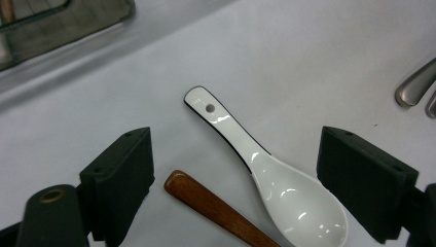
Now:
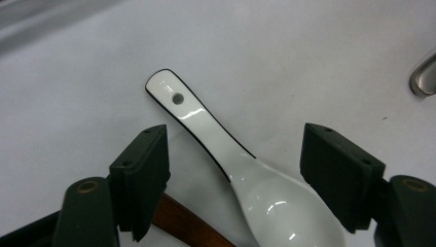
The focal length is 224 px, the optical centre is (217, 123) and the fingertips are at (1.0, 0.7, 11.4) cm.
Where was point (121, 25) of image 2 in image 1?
[165, 53]
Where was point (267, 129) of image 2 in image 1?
[279, 132]
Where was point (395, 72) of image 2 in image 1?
[382, 88]
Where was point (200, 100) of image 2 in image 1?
[227, 109]
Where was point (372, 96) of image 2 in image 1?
[364, 107]
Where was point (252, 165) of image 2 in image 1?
[268, 160]
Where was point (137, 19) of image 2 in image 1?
[176, 48]
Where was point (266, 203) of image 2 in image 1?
[281, 192]
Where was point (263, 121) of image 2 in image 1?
[276, 127]
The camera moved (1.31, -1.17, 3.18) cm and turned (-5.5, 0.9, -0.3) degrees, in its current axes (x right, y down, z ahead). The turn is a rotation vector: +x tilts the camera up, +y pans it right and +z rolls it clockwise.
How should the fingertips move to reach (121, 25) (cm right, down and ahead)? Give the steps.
Same point in image 1: (165, 53)
Lens distortion: small
Without the rotation = (165, 53) rotated by (5.5, -0.9, 0.3) degrees = (160, 28)
Shift in x = 160 − 121 = 39 px
Pixels from centre = 160 − 217 = -57 px
Depth = (focal length × move right − pixels from centre × move ahead) ÷ shift = (224 × 1.31 − (-57) × 3.18) ÷ 39 = (293.44 − (-181.26)) ÷ 39 = 474.7 ÷ 39 = 12.2 cm
Right of the camera = (x − centre x) × depth ÷ focal length = (121 − 217) × 12.2 ÷ 224 = -5.2 cm
Down from the camera = (y − centre y) × depth ÷ focal length = (25 − 123) × 12.2 ÷ 224 = -5.3 cm
From the fingertips = (right, down, depth) − fingertips = (-5.2, -5.3, 12.2) − (1.0, 0.7, 11.4) = (-6.2, -6.0, 0.8) cm
Between the fingers? no
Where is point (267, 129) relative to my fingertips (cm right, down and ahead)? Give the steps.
Same point in image 1: (279, 132)
Lens distortion: small
Without the rotation = (279, 132) rotated by (5.5, -0.9, 0.3) degrees = (275, 111)
Shift in y = 111 − 129 = -18 px
Pixels from centre = 111 − 123 = -12 px
Depth = (focal length × move down − pixels from centre × move ahead) ÷ shift = (224 × (-1.17) − (-12) × 3.18) ÷ (-18) = (-262.08 − (-38.16)) ÷ (-18) = -223.92 ÷ (-18) = 12.4 cm
Right of the camera = (x − centre x) × depth ÷ focal length = (267 − 217) × 12.4 ÷ 224 = 2.8 cm
Down from the camera = (y − centre y) × depth ÷ focal length = (129 − 123) × 12.4 ÷ 224 = 0.3 cm
From the fingertips = (right, down, depth) − fingertips = (2.8, 0.3, 12.4) − (1.0, 0.7, 11.4) = (1.8, -0.4, 1.0) cm
Between the fingers? maybe
